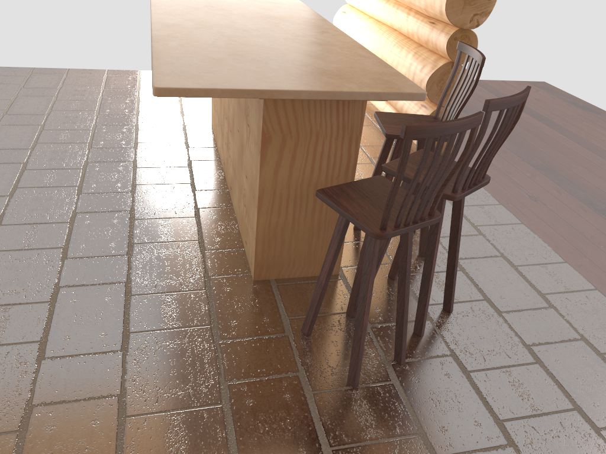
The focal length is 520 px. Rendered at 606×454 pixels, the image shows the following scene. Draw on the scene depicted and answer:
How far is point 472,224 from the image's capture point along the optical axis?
13.0ft

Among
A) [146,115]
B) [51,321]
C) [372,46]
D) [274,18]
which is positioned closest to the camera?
[51,321]

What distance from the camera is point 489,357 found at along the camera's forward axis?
8.99 feet

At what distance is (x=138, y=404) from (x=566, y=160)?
4726mm

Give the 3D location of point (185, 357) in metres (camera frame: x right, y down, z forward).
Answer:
(-0.57, 0.63, 2.55)

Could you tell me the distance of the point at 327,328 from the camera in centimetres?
282

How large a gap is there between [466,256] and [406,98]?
5.20 ft

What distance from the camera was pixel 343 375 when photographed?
2539mm

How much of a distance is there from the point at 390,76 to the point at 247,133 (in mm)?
927

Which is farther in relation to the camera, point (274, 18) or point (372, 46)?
point (372, 46)

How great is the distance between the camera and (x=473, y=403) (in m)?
2.47

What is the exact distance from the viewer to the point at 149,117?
5.20m

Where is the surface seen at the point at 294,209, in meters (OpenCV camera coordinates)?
(-0.05, -0.10, 2.92)

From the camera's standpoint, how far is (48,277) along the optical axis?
2.96 m

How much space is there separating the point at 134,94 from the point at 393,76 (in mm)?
4011

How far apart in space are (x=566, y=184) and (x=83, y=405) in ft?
14.2

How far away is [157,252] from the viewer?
128 inches

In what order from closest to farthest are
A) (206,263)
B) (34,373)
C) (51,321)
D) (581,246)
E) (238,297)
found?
(34,373) → (51,321) → (238,297) → (206,263) → (581,246)

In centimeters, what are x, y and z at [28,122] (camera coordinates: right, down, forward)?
(-251, -96, 481)

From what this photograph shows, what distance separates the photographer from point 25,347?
2503 millimetres

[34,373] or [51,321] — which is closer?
[34,373]

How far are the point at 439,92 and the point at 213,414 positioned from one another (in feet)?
11.8

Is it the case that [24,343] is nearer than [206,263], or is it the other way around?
[24,343]
